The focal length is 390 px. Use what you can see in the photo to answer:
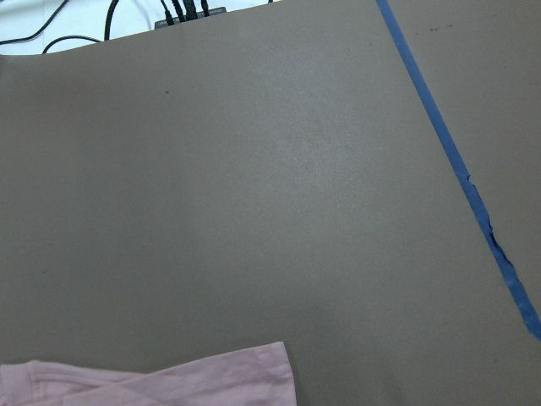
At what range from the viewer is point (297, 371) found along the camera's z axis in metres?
0.256

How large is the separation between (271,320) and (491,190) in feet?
0.626

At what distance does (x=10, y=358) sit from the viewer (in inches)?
10.67

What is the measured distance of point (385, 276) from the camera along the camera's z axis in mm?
276

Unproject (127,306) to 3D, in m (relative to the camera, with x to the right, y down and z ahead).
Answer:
(-0.103, 0.075, 0.279)

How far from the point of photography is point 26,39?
525 millimetres

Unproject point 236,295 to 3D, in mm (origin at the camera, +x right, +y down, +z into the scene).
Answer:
(-25, 67, 277)

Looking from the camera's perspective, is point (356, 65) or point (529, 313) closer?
point (529, 313)

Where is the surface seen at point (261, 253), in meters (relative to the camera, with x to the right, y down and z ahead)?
(-0.007, 0.038, 0.288)

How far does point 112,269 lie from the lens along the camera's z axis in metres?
0.290

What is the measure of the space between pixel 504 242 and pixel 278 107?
7.98 inches

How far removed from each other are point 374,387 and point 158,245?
0.588 ft

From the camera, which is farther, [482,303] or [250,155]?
[250,155]

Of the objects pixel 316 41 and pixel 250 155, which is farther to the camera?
pixel 316 41

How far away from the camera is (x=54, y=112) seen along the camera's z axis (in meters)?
0.349

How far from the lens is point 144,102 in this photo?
0.346 m

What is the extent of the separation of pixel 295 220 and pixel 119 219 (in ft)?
0.449

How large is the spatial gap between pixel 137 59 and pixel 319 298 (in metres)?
0.272

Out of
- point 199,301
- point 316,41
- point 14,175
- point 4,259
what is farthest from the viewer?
point 316,41

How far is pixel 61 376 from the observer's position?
0.868 feet

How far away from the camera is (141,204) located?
30.9cm

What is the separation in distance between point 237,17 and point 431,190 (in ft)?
0.798

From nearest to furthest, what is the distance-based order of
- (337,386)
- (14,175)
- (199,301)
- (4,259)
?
(337,386), (199,301), (4,259), (14,175)
